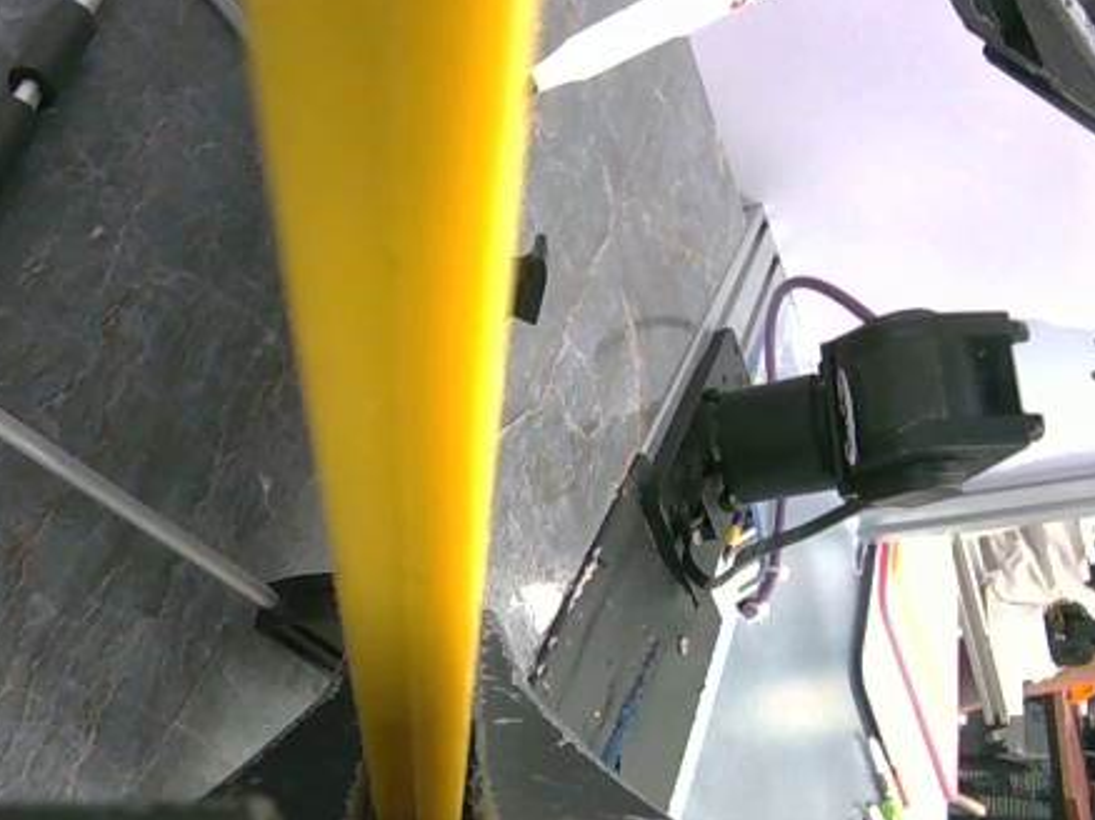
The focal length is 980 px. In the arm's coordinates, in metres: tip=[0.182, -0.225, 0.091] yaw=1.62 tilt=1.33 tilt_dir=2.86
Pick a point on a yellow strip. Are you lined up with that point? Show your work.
Yellow strip: pixel (391, 16)
Going straight down, the gripper lands at: (73, 683)
Gap right in the picture ≈ -0.096 m (as if seen from straight overhead; perspective puts the point's pixel right of the landing spot)
Gap up in the picture ≈ 0.001 m
Picture right, in the arm's axes = (cos(yaw), sin(yaw)) = (cos(1.62), sin(1.62)) = (-0.049, 0.999)
Picture up, in the arm's axes = (-sin(yaw), cos(yaw)) = (-0.999, -0.049)
Move = gap right × picture right + gap up × picture up = -0.096 × (-0.049, 0.999) + 0.001 × (-0.999, -0.049) = (0.004, -0.096) m
Target = tip + move = (0.182, -0.225) + (0.004, -0.096) = (0.186, -0.321) m
Length of the move = √(0.004² + (-0.096)²) = 0.096 m
Lined up (within 0.02 m)? 0.096 ≥ 0.02, so no
